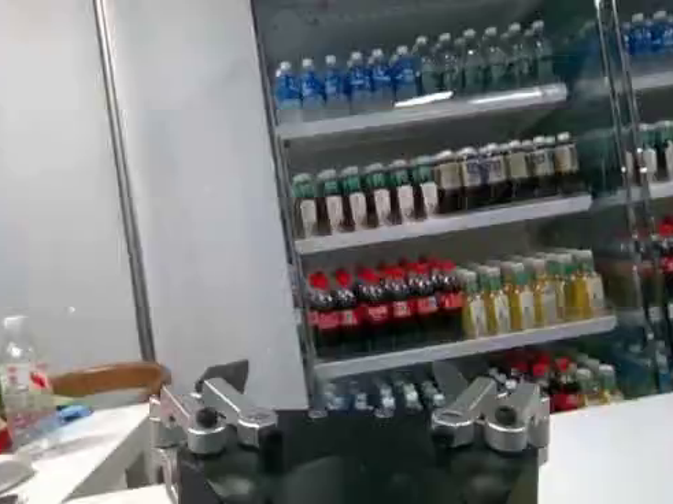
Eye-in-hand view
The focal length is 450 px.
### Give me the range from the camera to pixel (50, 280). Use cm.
roughly 175.4 cm

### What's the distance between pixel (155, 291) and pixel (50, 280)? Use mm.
roughly 427 mm

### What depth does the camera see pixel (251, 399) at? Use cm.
roughly 179.2 cm

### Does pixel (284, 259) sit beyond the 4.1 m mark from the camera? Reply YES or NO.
NO

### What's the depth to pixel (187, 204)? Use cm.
roughly 179.9 cm

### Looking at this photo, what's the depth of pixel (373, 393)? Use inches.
roughly 54.7 in

